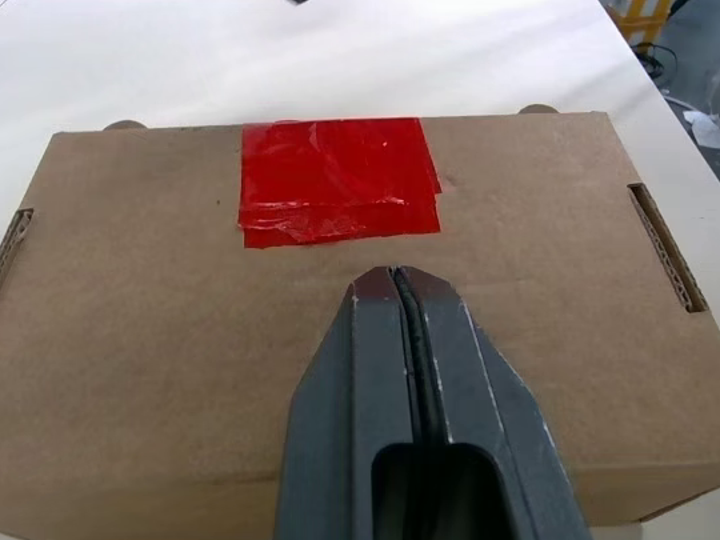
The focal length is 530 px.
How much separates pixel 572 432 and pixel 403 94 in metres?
0.19

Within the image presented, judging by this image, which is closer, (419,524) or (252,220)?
(419,524)

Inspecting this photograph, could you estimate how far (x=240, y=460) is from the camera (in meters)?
0.09

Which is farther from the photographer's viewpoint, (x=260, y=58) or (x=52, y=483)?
(x=260, y=58)

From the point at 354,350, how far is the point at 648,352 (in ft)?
0.21

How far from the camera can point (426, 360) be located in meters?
0.06

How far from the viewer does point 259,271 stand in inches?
4.28

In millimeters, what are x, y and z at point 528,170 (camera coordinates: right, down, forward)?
(41, -24, 127)

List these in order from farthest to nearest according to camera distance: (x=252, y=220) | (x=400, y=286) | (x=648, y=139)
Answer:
(x=648, y=139) → (x=252, y=220) → (x=400, y=286)

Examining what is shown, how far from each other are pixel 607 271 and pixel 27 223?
5.02 inches

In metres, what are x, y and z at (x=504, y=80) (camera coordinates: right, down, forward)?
(0.070, -0.092, 0.251)

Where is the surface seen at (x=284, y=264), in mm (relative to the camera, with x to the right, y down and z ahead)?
(-16, -1, 110)

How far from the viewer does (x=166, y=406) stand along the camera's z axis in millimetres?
91

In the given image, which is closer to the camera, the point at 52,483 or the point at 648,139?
the point at 52,483

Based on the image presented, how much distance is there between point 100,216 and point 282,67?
0.569ft

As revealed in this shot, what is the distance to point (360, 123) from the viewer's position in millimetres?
134

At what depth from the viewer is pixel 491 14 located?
29.4cm

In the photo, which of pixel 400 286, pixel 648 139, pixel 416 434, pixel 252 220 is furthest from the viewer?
pixel 648 139

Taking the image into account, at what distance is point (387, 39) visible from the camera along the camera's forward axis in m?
0.28

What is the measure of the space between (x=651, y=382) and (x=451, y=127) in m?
0.08

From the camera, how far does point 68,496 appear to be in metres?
0.09

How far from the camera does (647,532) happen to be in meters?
0.12

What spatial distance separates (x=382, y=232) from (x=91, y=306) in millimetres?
61
